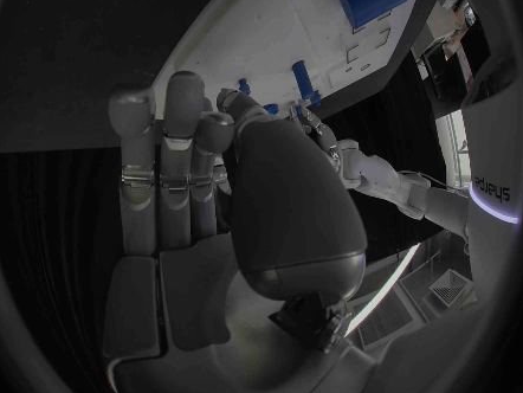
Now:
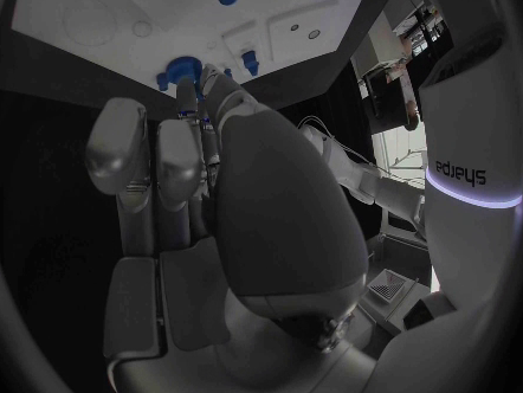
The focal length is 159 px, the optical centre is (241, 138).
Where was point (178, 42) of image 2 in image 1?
[263, 99]
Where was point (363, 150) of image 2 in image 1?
[428, 138]
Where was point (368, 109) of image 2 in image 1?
[430, 91]
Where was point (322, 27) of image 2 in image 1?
[371, 61]
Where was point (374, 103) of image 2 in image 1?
[435, 84]
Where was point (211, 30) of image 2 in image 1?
[287, 88]
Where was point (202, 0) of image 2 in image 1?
[284, 80]
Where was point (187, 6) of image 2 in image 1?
[273, 85]
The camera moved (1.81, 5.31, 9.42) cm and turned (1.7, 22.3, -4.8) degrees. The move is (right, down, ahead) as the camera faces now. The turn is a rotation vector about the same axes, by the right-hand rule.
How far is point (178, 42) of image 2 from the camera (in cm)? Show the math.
Same point in image 1: (263, 99)
Lens distortion: too large to triangulate
Depth ≈ 18.6 cm
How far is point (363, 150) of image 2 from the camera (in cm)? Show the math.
Same point in image 1: (428, 138)
Lens distortion: too large to triangulate
Depth ≈ 116.0 cm
